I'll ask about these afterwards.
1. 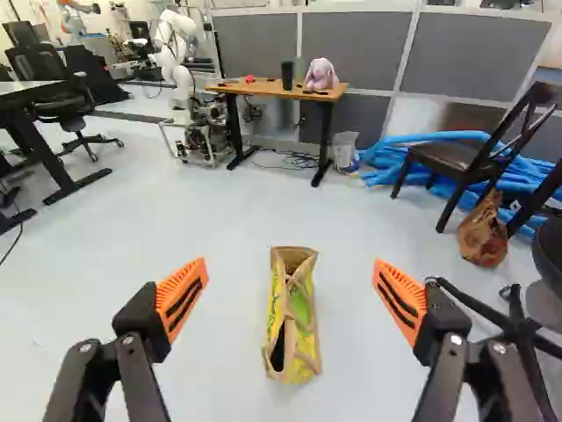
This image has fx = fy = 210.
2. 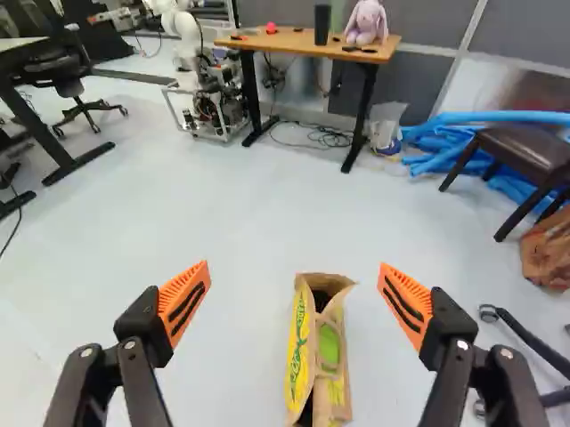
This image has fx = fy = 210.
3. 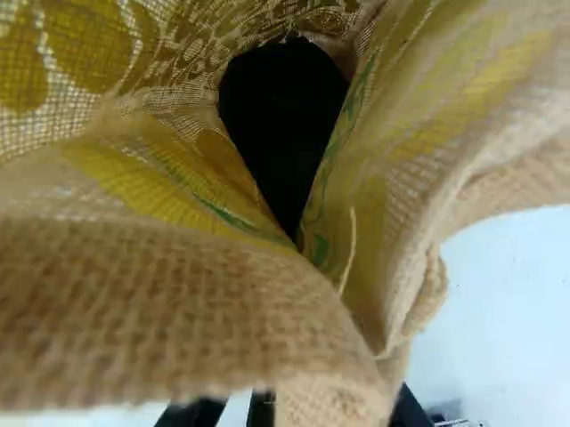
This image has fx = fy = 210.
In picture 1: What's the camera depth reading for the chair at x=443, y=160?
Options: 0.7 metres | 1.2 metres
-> 1.2 metres
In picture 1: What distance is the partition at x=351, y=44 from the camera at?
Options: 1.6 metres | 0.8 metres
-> 1.6 metres
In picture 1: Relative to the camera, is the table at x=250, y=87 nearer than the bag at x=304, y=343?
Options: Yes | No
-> No
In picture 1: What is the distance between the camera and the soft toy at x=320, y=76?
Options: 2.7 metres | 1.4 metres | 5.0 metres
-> 1.4 metres
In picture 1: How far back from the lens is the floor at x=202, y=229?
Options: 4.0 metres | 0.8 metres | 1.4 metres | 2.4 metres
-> 1.4 metres
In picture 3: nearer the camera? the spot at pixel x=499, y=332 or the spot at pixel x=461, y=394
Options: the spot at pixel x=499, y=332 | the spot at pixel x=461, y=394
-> the spot at pixel x=499, y=332
